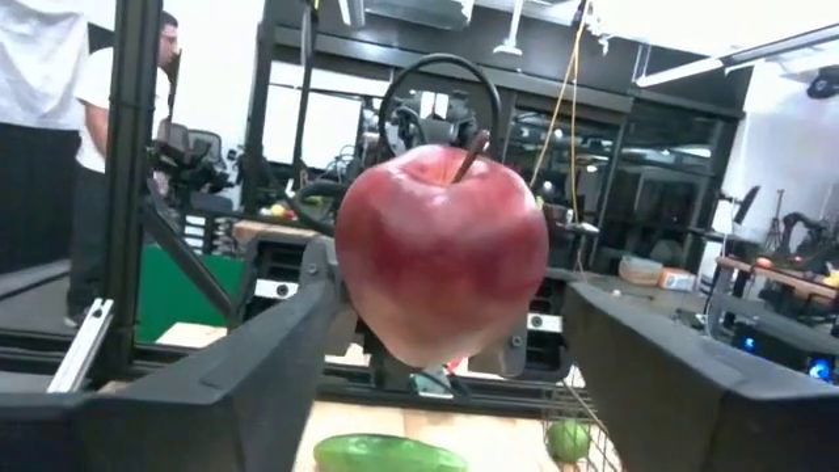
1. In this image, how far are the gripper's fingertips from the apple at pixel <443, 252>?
1.4 centimeters
